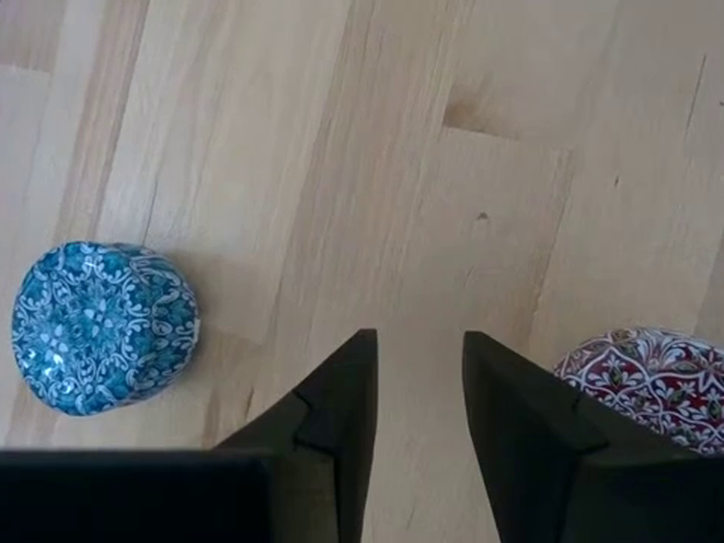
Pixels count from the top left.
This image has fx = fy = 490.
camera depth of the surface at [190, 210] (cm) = 19.4
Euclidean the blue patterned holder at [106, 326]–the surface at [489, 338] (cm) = 12.9
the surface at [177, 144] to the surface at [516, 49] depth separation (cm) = 4.0
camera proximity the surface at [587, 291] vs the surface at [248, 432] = surface at [248, 432]
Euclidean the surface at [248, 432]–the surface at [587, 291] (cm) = 12.1
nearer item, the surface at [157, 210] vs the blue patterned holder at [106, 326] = blue patterned holder at [106, 326]
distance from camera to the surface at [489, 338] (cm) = 10.0
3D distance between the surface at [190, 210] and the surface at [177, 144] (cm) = 2.8
